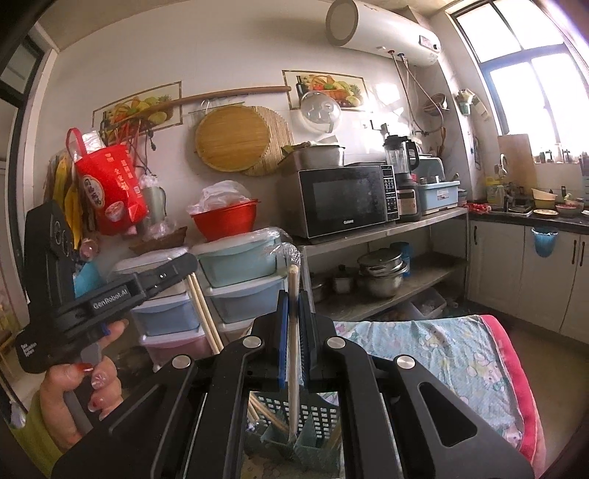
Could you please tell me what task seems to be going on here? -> Handling chopsticks at a utensil holder
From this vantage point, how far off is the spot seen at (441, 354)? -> Approximately 0.403 meters.
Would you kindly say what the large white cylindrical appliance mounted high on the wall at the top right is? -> A water heater
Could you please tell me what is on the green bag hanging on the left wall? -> The hanging bag is actually red, with a printed design.
